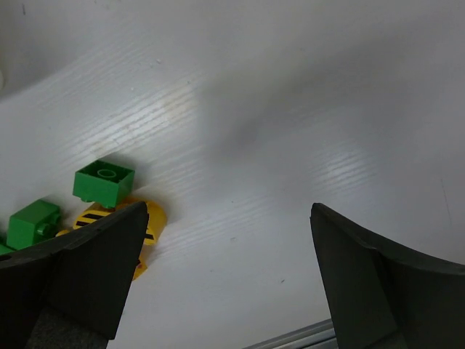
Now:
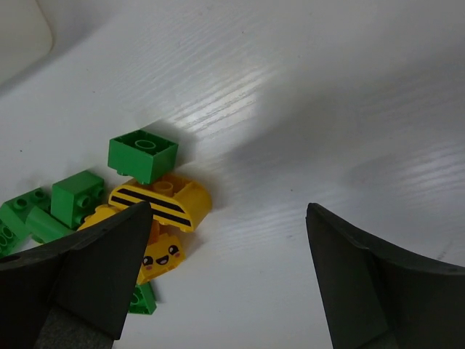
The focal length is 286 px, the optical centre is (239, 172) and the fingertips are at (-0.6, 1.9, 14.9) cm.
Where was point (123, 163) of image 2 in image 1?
[88, 191]
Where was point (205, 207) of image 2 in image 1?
[162, 222]
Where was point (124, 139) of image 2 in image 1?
[87, 170]
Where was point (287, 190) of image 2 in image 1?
[228, 202]
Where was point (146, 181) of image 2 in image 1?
[111, 205]
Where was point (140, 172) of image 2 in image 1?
[105, 198]
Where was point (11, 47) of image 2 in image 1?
out of view
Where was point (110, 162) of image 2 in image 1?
[74, 191]
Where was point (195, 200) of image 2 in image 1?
[155, 217]
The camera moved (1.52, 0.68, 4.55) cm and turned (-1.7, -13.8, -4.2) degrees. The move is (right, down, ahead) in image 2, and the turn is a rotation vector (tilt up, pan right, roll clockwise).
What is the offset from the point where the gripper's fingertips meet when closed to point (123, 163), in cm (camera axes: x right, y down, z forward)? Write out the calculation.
In image 1: (88, 191)
Lens distortion: small
Without the rotation = (88, 191) rotated by (1.7, 13.8, 4.2) degrees = (167, 173)
Parallax in x = 167 - 123 = 44 px
Pixels from centre = 167 - 239 = -72 px
Depth = (focal length * move right - pixels from centre * move ahead) / parallax = (286 * 1.52 - (-72) * 4.55) / 44 = (434.72 - (-327.6)) / 44 = 762.32 / 44 = 17.3 cm
Right of the camera = (x - centre x) * depth / focal length = (123 - 239) * 17.3 / 286 = -7.0 cm
Down from the camera = (y - centre y) * depth / focal length = (163 - 172) * 17.3 / 286 = -0.5 cm
Offset = (right, down, depth) - fingertips = (-7.0, -0.5, 17.3) - (-0.6, 1.9, 14.9) = (-6.4, -2.4, 2.4) cm
Between the fingers? no
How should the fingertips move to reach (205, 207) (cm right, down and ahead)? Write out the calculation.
In image 1: (162, 222)
Lens distortion: small
Without the rotation = (162, 222) rotated by (1.7, 13.8, 4.2) degrees = (230, 209)
Parallax in x = 230 - 205 = 25 px
Pixels from centre = 230 - 239 = -9 px
Depth = (focal length * move right - pixels from centre * move ahead) / parallax = (286 * 1.52 - (-9) * 4.55) / 25 = (434.72 - (-40.95)) / 25 = 475.67 / 25 = 19.0 cm
Right of the camera = (x - centre x) * depth / focal length = (205 - 239) * 19.0 / 286 = -2.3 cm
Down from the camera = (y - centre y) * depth / focal length = (207 - 172) * 19.0 / 286 = 2.3 cm
Offset = (right, down, depth) - fingertips = (-2.3, 2.3, 19.0) - (-0.6, 1.9, 14.9) = (-1.7, 0.4, 4.1) cm
Between the fingers? no
